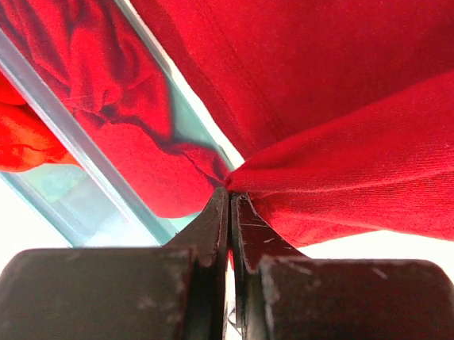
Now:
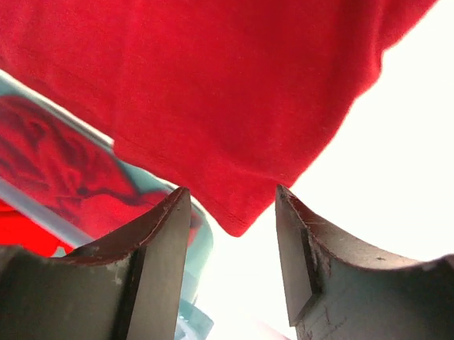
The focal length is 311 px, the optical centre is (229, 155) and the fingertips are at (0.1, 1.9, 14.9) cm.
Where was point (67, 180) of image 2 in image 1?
[98, 93]
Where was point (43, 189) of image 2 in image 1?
[62, 92]
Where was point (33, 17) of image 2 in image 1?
out of view
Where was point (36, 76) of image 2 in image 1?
out of view
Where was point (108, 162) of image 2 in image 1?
[159, 87]
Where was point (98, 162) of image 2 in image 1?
[147, 84]
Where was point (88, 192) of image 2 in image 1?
[117, 115]
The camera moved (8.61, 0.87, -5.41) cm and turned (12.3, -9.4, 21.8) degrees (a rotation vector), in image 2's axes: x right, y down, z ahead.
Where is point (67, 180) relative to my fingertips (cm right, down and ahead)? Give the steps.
Match in image 1: (98, 93)
Lens distortion: small
Corrected for the turn = (98, 93) rotated by (-12.3, 9.4, -21.8) degrees = (154, 201)
Disparity in x = 154 − 67 = 87 px
Pixels from centre = 154 − 229 = -75 px
Depth = (focal length × move right − pixels from centre × move ahead) ÷ disparity = (311 × 8.61 − (-75) × (-5.41)) ÷ 87 = (2677.71 − 405.75) ÷ 87 = 2271.96 ÷ 87 = 26.1 cm
Right of the camera = (x − centre x) × depth ÷ focal length = (67 − 229) × 26.1 ÷ 311 = -13.6 cm
Down from the camera = (y − centre y) × depth ÷ focal length = (180 − 155) × 26.1 ÷ 311 = 2.1 cm
From the fingertips = (right, down, depth) − fingertips = (-13.6, 2.1, 26.1) − (0.1, 1.9, 14.9) = (-13.7, 0.2, 11.2) cm
If I closed now, would that point be between the fingertips? no
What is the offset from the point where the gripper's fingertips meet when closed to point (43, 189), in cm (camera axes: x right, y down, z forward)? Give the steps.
Match in image 1: (62, 92)
Lens distortion: small
Corrected for the turn = (62, 92) rotated by (-12.3, 9.4, -21.8) degrees = (124, 213)
Disparity in x = 124 − 43 = 81 px
Pixels from centre = 124 − 229 = -105 px
Depth = (focal length × move right − pixels from centre × move ahead) ÷ disparity = (311 × 8.61 − (-105) × (-5.41)) ÷ 81 = (2677.71 − 568.05) ÷ 81 = 2109.66 ÷ 81 = 26.0 cm
Right of the camera ≈ -15.8 cm
Down from the camera ≈ 2.9 cm
From the fingertips = (right, down, depth) − fingertips = (-15.8, 2.9, 26.0) − (0.1, 1.9, 14.9) = (-15.9, 1.0, 11.1) cm
If I closed now, would that point be between the fingertips? no
